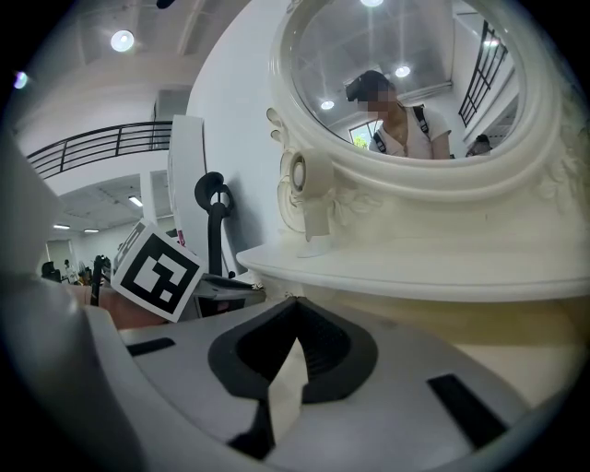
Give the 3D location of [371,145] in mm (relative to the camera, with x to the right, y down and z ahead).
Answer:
(118, -141, 187)

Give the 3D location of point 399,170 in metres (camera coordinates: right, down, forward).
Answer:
(0.128, -0.079, 0.143)

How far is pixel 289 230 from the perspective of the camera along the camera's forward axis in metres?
0.330

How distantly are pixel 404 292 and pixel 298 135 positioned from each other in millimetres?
289

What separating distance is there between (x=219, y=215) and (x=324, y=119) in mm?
388

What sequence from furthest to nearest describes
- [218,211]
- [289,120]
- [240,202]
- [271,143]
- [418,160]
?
[240,202]
[218,211]
[271,143]
[289,120]
[418,160]

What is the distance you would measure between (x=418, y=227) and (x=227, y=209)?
2.117 feet

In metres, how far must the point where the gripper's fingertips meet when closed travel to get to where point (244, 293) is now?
0.120

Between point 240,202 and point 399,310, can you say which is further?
point 240,202

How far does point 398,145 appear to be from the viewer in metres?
0.160

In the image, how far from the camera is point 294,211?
0.298 meters

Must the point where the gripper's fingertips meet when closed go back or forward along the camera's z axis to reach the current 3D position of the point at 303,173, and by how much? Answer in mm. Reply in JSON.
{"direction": "forward", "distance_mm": 71}

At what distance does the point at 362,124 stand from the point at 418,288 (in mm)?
251

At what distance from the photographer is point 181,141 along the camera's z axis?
775 millimetres

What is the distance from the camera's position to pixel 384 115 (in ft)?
0.527

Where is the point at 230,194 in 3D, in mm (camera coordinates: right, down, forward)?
(-316, -178, 605)

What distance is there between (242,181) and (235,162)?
11.0 centimetres

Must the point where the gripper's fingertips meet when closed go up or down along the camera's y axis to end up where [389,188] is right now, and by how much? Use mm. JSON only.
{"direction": "up", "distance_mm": 111}

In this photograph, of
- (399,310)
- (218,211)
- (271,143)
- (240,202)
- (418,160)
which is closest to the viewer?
(418,160)

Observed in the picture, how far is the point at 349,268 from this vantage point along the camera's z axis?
0.435ft

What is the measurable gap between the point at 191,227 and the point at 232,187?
1.771ft

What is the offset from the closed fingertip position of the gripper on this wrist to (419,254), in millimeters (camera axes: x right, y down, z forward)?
(146, -28, 21)

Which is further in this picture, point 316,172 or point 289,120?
point 289,120

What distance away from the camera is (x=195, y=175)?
871mm

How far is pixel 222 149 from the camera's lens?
623 millimetres

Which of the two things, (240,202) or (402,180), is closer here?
(402,180)

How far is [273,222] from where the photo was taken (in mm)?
436
